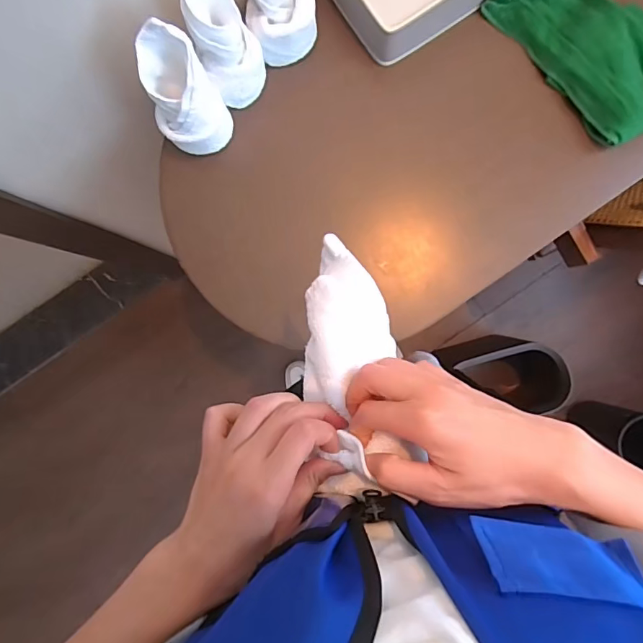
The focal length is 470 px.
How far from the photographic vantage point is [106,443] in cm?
163.6

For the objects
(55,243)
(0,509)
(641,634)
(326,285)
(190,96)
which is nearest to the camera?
(641,634)

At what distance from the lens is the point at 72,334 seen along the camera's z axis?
4.798 feet

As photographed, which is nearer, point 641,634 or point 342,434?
point 641,634

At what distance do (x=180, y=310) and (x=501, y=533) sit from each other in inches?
54.06

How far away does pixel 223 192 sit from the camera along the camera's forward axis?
2.035 feet

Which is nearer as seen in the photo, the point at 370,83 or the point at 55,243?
the point at 370,83

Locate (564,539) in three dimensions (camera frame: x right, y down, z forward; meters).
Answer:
(0.120, 0.107, 0.233)

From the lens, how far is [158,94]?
50.7cm

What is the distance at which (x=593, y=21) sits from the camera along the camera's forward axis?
571mm

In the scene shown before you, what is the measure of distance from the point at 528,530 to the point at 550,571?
0.107ft

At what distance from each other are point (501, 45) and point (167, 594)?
68.3 centimetres

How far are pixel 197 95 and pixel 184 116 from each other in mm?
27

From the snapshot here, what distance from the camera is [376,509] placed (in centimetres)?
27.4

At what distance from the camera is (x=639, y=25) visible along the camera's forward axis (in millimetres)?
562

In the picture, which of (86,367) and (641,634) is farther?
(86,367)

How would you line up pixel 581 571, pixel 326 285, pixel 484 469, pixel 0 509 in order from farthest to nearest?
pixel 0 509
pixel 326 285
pixel 484 469
pixel 581 571

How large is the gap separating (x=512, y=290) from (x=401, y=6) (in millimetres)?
972

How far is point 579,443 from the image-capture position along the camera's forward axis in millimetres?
271

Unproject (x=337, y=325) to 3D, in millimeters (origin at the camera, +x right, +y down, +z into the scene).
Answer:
(11, 2, 306)

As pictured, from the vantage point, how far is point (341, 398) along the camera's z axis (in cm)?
31.6

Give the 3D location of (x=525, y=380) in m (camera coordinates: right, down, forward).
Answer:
(0.588, 0.170, 1.352)

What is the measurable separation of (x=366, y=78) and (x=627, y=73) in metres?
0.32
